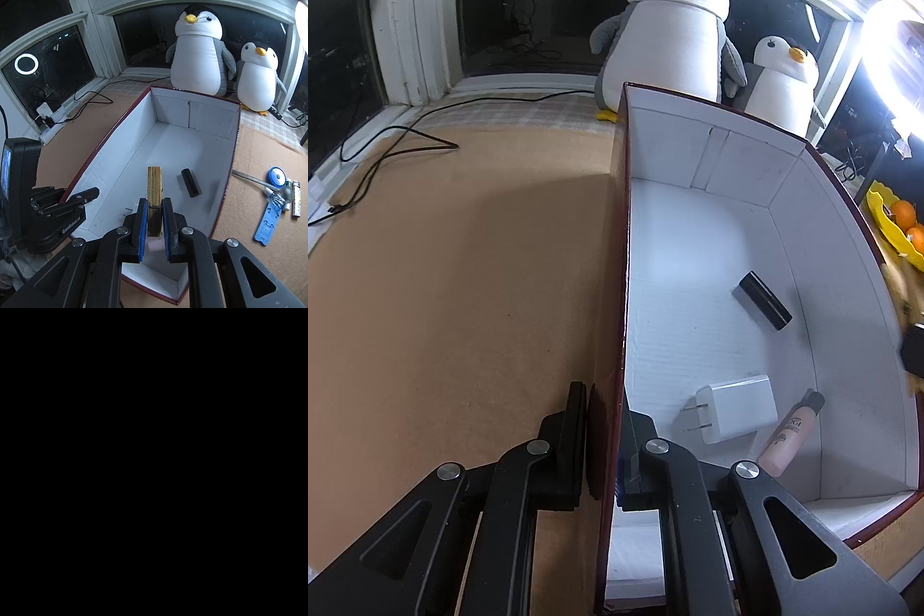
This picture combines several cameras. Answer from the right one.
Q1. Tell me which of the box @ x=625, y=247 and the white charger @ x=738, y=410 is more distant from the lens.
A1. the white charger

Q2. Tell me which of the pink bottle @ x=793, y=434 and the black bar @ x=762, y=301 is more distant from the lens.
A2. the black bar

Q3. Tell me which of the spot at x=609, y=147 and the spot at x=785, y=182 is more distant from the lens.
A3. the spot at x=609, y=147

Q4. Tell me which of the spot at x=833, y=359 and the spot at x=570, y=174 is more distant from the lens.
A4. the spot at x=570, y=174

